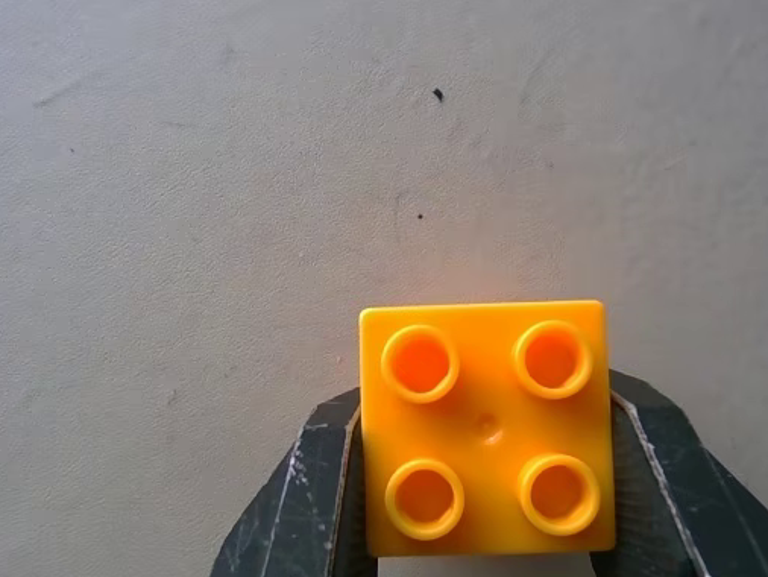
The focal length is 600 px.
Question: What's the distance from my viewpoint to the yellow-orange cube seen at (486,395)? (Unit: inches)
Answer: 3.2 inches

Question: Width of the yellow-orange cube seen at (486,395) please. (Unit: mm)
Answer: 34 millimeters

